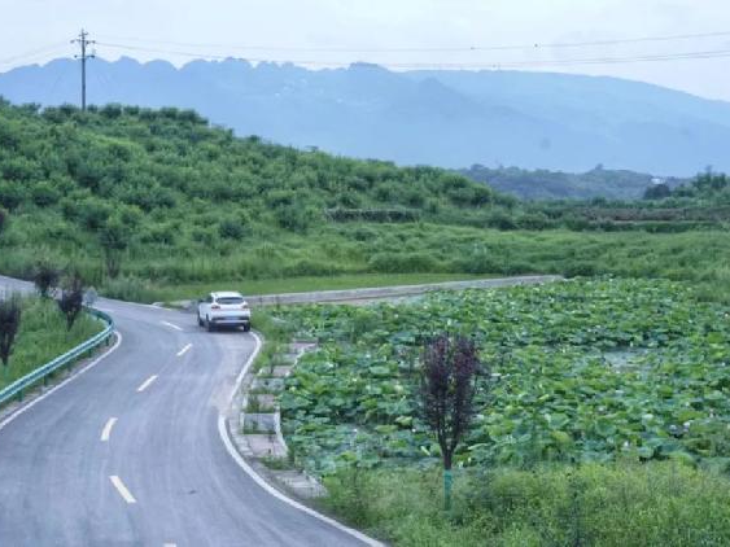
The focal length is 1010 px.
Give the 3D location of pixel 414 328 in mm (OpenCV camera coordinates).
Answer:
(1728, 1932, 35471)

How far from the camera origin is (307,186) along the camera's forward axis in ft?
247

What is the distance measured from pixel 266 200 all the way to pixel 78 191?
12.7m

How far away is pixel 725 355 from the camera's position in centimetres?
2936

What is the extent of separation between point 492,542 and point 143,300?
35.0 m

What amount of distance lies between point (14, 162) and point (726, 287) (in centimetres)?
4229

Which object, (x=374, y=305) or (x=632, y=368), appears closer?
(x=632, y=368)

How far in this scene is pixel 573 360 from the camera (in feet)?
97.9

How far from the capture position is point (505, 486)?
1454 cm

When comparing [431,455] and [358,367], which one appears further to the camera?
[358,367]

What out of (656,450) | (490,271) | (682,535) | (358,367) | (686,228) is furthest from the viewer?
(686,228)

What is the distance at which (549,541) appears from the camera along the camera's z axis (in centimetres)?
1278

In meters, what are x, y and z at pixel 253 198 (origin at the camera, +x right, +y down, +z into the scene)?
(-7.55, -5.05, 68.80)

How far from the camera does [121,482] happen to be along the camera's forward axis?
17.3 meters

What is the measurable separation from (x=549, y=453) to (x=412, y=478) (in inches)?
122

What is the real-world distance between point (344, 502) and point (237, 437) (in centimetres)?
590

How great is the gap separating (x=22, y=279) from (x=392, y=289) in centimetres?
1747

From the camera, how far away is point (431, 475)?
649 inches

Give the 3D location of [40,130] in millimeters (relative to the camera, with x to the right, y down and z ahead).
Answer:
(-22859, -10107, 71938)

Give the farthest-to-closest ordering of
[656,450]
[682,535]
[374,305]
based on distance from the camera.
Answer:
[374,305] → [656,450] → [682,535]

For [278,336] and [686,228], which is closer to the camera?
[278,336]

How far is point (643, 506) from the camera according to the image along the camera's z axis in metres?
13.2

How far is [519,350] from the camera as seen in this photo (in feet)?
101
